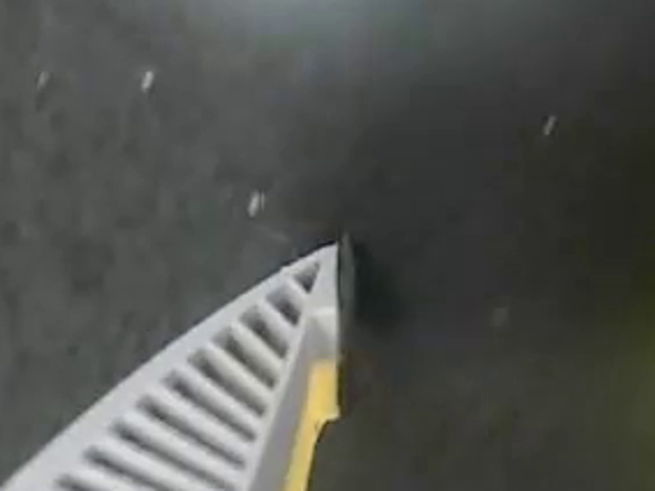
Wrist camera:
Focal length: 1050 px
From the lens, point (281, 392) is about 104 mm away.
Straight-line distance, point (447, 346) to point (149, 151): 40 mm.
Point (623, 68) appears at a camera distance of 102 mm.
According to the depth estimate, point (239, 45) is 103 mm from the camera.
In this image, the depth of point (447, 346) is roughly 121 mm.
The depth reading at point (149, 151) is 109 mm.
